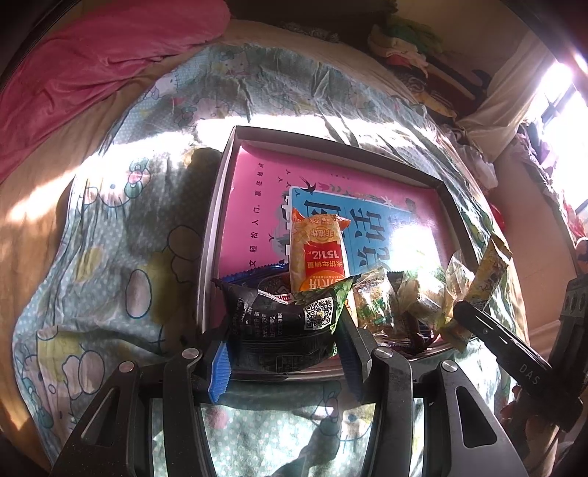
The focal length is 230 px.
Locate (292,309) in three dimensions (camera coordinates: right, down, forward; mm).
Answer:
(1, 23, 89)

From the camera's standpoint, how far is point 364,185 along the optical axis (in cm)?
25.7

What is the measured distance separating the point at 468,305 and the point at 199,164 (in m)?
0.28

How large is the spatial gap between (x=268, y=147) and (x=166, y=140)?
120mm

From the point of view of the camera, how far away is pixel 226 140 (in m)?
0.23

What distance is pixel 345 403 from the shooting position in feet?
0.49

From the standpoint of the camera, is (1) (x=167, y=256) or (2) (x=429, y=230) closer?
(1) (x=167, y=256)

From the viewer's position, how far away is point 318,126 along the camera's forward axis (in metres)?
0.30

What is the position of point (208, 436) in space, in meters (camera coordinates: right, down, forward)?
(-0.054, 0.124, 0.108)

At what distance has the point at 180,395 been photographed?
0.173 feet

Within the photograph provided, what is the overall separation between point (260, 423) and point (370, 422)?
0.311ft

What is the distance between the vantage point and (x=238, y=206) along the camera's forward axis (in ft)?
0.64

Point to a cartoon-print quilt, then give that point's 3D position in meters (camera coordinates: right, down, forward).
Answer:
(121, 264), at (-0.134, 0.010, 0.145)

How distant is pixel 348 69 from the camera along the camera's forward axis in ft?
1.96

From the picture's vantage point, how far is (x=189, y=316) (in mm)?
142

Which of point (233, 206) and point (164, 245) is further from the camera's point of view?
point (233, 206)

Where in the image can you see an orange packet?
(317, 257)

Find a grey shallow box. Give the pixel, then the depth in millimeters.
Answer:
(216, 221), 172 millimeters

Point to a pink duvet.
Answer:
[91, 62]

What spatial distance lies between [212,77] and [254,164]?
0.27 meters

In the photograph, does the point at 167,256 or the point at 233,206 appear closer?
the point at 167,256
